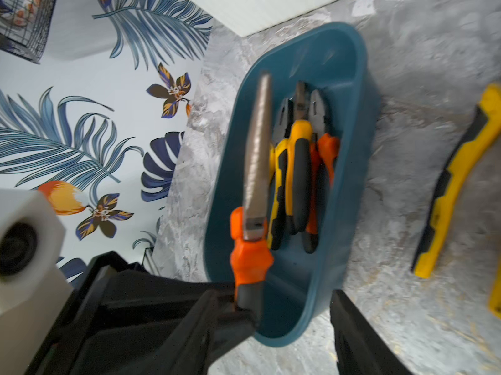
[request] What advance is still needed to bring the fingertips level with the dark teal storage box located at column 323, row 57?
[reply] approximately 17.2 cm
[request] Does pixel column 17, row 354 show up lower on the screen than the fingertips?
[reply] yes
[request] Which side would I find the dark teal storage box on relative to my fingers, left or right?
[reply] right
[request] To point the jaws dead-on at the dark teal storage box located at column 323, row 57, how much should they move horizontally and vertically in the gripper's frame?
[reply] 4.5 cm to the right, then 9.9 cm up
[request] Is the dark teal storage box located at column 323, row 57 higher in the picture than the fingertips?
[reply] yes
